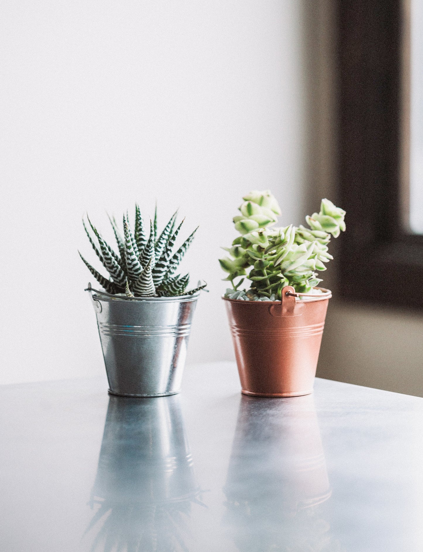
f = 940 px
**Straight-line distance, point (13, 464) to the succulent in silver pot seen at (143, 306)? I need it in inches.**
about 5.9 in

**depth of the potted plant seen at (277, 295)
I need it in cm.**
about 63.9 cm

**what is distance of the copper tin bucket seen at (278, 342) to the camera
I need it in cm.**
about 63.6 cm

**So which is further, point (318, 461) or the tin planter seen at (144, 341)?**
the tin planter seen at (144, 341)

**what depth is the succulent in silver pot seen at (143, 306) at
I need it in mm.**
about 631 mm

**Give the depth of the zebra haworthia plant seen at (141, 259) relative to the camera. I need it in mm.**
about 659 mm

